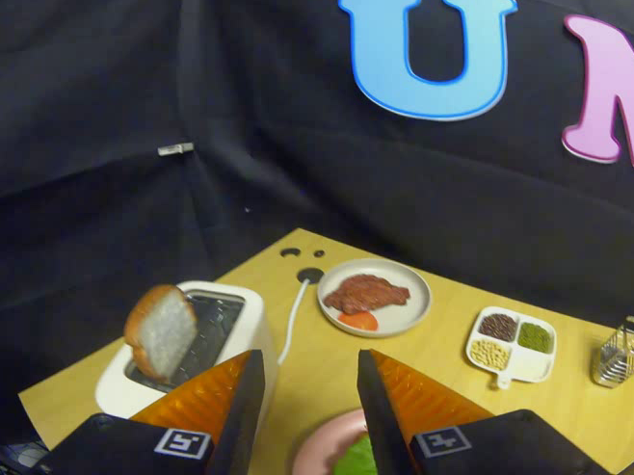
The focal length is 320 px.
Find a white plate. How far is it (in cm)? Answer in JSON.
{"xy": [399, 318], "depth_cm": 50.6}
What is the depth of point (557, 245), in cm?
47.0
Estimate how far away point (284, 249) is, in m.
0.733
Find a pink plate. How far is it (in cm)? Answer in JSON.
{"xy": [334, 435], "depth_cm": 28.6}
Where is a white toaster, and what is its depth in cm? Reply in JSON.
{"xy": [227, 305], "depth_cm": 32.1}
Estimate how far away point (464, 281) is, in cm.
63.1
